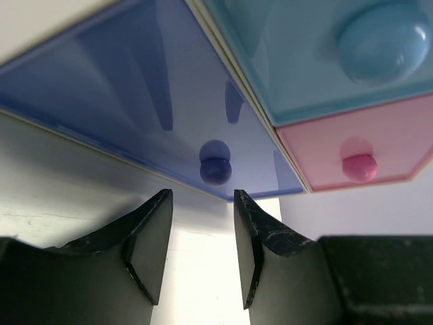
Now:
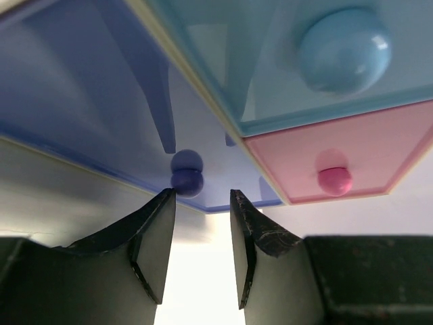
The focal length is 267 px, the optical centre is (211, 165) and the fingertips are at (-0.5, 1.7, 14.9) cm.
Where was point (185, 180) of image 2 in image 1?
[213, 169]
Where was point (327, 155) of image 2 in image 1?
[353, 143]
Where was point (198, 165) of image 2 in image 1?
[226, 155]
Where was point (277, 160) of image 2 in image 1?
[303, 148]
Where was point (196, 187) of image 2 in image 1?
[224, 176]
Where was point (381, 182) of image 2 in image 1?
[405, 169]
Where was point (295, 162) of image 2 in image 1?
[321, 150]
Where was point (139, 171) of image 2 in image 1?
[168, 161]
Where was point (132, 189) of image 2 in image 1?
[162, 179]
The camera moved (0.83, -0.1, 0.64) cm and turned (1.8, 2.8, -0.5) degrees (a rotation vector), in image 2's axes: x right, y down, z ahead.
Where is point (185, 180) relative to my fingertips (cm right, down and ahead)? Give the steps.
Same point in image 1: (213, 169)
Lens distortion: small
Corrected for the turn = (213, 169) rotated by (-1.8, -2.8, 0.5) degrees = (200, 177)
Parallax in x = 200 − 185 = 15 px
Pixels from centre = 200 − 211 = -11 px
Depth = (focal length × move right − pixels from centre × move ahead) / parallax = (267 × 0.83 − (-11) × 0.64) / 15 = (221.61 − (-7.04)) / 15 = 228.65 / 15 = 15.2 cm
Right of the camera = (x − centre x) × depth / focal length = (185 − 211) × 15.2 / 267 = -1.5 cm
Down from the camera = (y − centre y) × depth / focal length = (180 − 165) × 15.2 / 267 = 0.9 cm
From the fingertips = (right, down, depth) − fingertips = (-1.5, 0.9, 15.2) − (-0.5, 1.7, 14.9) = (-1.0, -0.8, 0.3) cm
Between the fingers? maybe
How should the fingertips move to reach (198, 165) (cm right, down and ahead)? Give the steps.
Same point in image 1: (226, 155)
Lens distortion: small
Corrected for the turn = (226, 155) rotated by (-1.8, -2.8, 0.5) degrees = (213, 163)
Parallax in x = 213 − 198 = 15 px
Pixels from centre = 213 − 211 = 2 px
Depth = (focal length × move right − pixels from centre × move ahead) / parallax = (267 × 0.83 − 2 × 0.64) / 15 = (221.61 − 1.28) / 15 = 220.33 / 15 = 14.7 cm
Right of the camera = (x − centre x) × depth / focal length = (198 − 211) × 14.7 / 267 = -0.7 cm
Down from the camera = (y − centre y) × depth / focal length = (165 − 165) × 14.7 / 267 = 0.0 cm
From the fingertips = (right, down, depth) − fingertips = (-0.7, 0.0, 14.7) − (-0.5, 1.7, 14.9) = (-0.2, -1.7, -0.2) cm
Between the fingers? maybe
